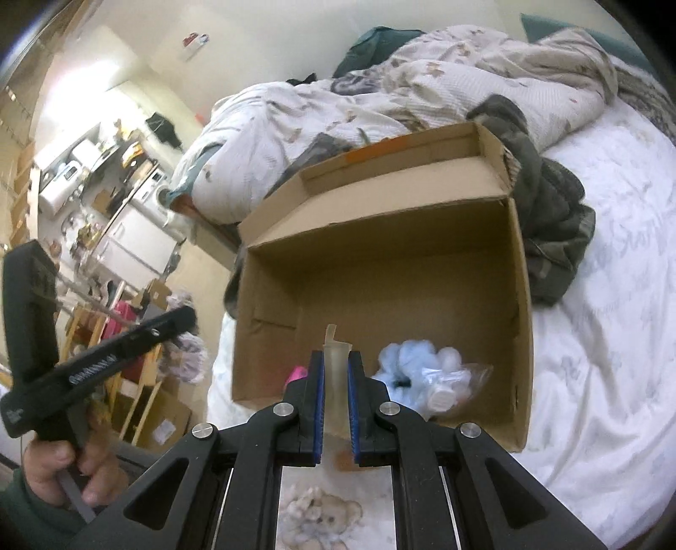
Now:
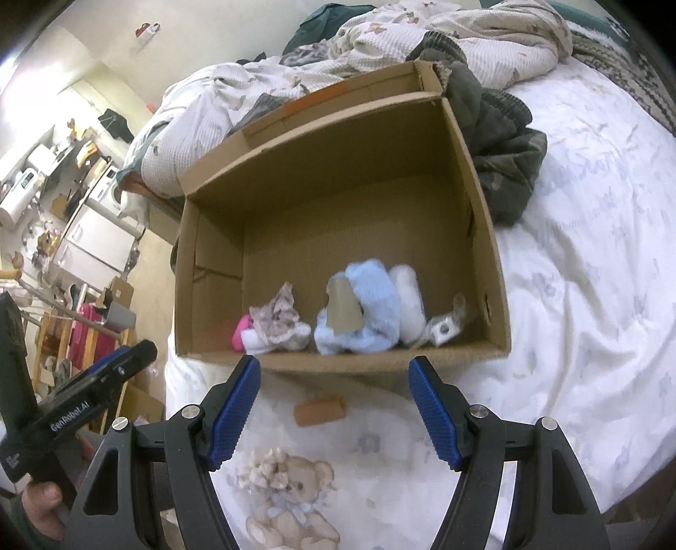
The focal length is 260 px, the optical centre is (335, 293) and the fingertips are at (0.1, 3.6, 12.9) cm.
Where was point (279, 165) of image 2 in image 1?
[342, 234]
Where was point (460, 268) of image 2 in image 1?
[499, 350]
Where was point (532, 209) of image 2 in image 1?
[573, 291]
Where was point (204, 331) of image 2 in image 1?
[259, 380]
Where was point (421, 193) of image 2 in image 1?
[473, 272]
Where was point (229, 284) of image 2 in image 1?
[283, 334]
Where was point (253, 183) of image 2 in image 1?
[316, 247]
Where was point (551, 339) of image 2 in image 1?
[567, 418]
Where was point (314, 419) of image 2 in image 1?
[353, 467]
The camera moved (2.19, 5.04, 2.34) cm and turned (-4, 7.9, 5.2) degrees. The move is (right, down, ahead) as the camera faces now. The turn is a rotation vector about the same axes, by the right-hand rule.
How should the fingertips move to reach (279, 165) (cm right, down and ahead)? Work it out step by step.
In image 1: (342, 234)
Lens distortion: too large to triangulate
Estimated depth ≈ 22.4 cm
Right of the camera ≈ -5.4 cm
Down from the camera ≈ -12.3 cm
From the fingertips = (right, down, depth) - fingertips = (-5.4, -12.3, 22.4) - (0.1, 3.6, 12.9) = (-5.5, -15.9, 9.5) cm
Between the fingers? no
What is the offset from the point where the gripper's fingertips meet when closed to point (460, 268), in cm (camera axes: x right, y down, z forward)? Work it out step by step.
In image 1: (499, 350)
Lens distortion: too large to triangulate
Estimated depth ≈ 21.7 cm
Right of the camera ≈ 11.3 cm
Down from the camera ≈ -2.2 cm
From the fingertips = (right, down, depth) - fingertips = (11.3, -2.2, 21.7) - (0.1, 3.6, 12.9) = (11.2, -5.8, 8.8) cm
Between the fingers? no
